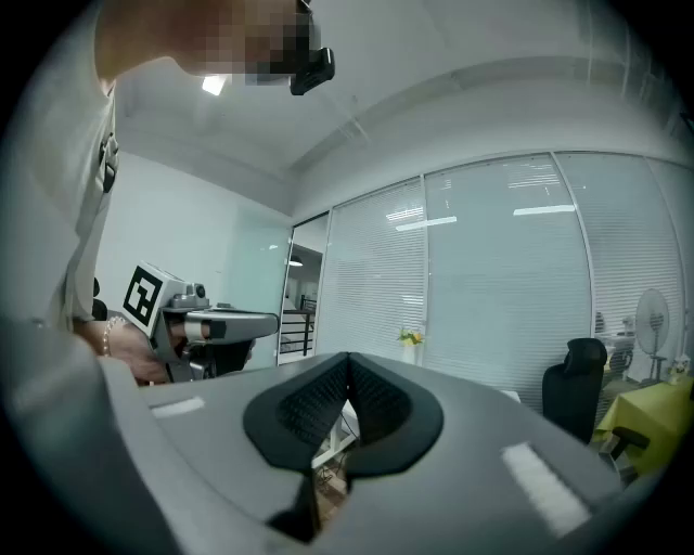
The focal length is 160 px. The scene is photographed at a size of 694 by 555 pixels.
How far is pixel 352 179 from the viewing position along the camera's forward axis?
181.3 centimetres

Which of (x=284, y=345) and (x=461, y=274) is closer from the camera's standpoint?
(x=461, y=274)

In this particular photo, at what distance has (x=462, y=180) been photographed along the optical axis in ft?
3.33

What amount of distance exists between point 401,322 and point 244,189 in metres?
2.68

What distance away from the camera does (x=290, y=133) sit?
6.452 ft

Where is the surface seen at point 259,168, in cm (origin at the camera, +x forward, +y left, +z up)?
(221.4, 143.7, 169.5)

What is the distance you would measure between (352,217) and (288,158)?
1878mm

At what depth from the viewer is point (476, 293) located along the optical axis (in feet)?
2.82

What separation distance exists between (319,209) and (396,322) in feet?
5.66

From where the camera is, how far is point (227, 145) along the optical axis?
5.955 ft

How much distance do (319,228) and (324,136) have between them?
138.1 centimetres

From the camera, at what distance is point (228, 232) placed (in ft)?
6.15

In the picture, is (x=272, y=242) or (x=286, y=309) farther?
(x=286, y=309)

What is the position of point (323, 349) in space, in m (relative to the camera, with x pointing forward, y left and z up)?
(1.570, 0.249, -0.786)

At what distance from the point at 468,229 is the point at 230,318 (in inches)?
50.84

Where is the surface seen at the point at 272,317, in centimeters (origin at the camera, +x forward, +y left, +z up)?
(18.1, 9.0, -5.3)

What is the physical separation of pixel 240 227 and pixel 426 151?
2400 millimetres

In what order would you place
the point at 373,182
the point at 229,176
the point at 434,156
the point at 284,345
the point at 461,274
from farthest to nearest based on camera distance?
1. the point at 284,345
2. the point at 229,176
3. the point at 373,182
4. the point at 434,156
5. the point at 461,274

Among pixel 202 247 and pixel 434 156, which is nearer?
pixel 434 156

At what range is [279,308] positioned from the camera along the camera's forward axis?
235.4 cm

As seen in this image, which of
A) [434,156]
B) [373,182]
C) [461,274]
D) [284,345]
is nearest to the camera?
[461,274]

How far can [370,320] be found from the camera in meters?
1.31

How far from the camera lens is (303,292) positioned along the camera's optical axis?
9.695 ft
